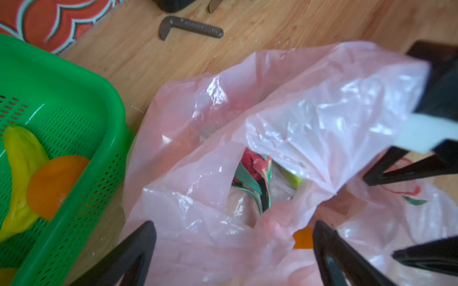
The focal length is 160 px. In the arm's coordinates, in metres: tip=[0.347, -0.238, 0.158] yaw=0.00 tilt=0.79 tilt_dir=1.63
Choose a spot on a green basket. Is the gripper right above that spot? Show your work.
Green basket: pixel (56, 98)
Where the gripper would land: (237, 210)
Gap right in the image ≈ -0.313 m
Gap up in the image ≈ 0.171 m
Image right, in the arm's axes = (cos(yaw), sin(yaw)) = (cos(0.00), sin(0.00)) = (1.000, 0.000)
Image up, in the arm's axes = (-sin(yaw), cos(yaw)) = (0.000, 1.000)
Move = gap right × image right + gap up × image up = -0.313 × (1.000, 0.000) + 0.171 × (0.000, 1.000) = (-0.313, 0.171) m
Goal = tip + move = (0.347, -0.238) + (-0.313, 0.171) = (0.034, -0.067) m
Distance to move = √((-0.313)² + 0.171²) = 0.357 m
Lined up (within 0.02 m)? 0.357 ≥ 0.02, so no
